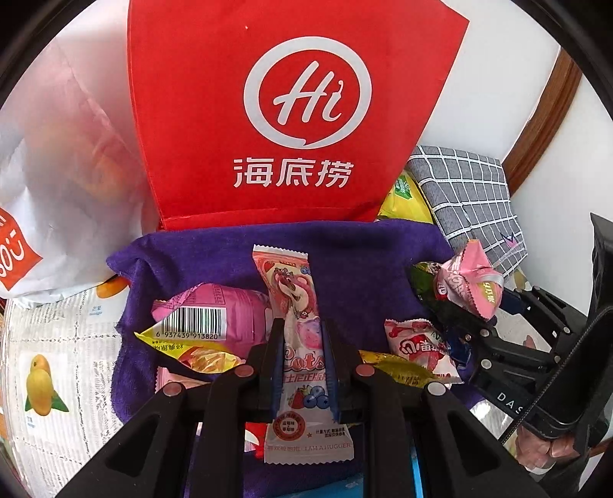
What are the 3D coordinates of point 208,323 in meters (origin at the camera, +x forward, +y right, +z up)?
(0.112, -0.048, -0.029)

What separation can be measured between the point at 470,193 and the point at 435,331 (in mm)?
268

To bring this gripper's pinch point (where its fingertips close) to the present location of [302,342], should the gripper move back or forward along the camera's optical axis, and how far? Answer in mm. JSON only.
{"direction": "back", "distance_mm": 26}

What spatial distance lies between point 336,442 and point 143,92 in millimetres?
197

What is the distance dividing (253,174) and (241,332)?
0.372 feet

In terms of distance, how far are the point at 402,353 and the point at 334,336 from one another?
10.2 centimetres

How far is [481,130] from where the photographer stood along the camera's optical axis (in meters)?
0.292

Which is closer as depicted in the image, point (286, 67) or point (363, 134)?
point (286, 67)

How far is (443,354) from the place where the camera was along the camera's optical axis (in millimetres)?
160

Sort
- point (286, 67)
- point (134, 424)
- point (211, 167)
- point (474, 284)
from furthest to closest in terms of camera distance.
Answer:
point (211, 167)
point (474, 284)
point (286, 67)
point (134, 424)

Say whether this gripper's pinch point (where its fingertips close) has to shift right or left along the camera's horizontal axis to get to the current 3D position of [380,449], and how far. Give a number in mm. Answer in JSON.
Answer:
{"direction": "right", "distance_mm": 20}

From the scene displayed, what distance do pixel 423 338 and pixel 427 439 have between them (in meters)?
0.138

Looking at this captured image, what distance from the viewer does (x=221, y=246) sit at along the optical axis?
20.0 cm

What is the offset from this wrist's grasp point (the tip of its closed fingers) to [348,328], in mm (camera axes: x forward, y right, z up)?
(69, 41, -20)

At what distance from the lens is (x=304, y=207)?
0.207 m

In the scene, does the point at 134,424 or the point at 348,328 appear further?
the point at 348,328

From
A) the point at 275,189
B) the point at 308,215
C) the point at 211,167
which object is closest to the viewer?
the point at 211,167

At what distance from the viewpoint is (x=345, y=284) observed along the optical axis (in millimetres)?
223

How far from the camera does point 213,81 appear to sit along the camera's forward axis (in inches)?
3.76

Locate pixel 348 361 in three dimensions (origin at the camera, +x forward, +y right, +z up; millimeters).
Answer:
(84, 18, -36)

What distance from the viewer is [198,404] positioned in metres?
0.064

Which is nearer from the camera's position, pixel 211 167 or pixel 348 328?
pixel 211 167

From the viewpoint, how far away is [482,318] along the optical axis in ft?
0.394

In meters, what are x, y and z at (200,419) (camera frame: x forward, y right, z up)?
(0.063, -0.035, -0.052)

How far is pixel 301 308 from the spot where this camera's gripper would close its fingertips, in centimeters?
1.7

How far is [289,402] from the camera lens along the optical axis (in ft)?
0.273

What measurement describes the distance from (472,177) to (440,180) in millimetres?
109
